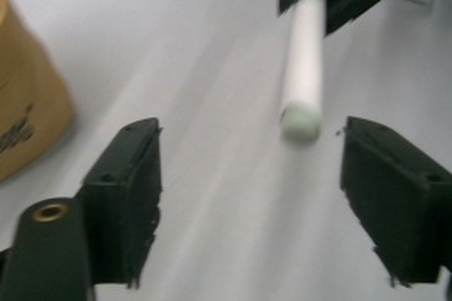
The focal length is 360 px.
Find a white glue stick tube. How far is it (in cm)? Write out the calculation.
Location: (302, 91)
Edge pixels: (287, 65), (322, 66)
Size in pixels = √((322 − 287)² + (66 − 65)²) = 35 px
Actual size ≈ 1.2 cm
Depth = focal length × actual size ÷ size in pixels = 360 × 1.2 ÷ 35 = 12.3 cm
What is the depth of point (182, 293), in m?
0.162
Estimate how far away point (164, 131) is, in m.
0.193
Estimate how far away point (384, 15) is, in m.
0.227
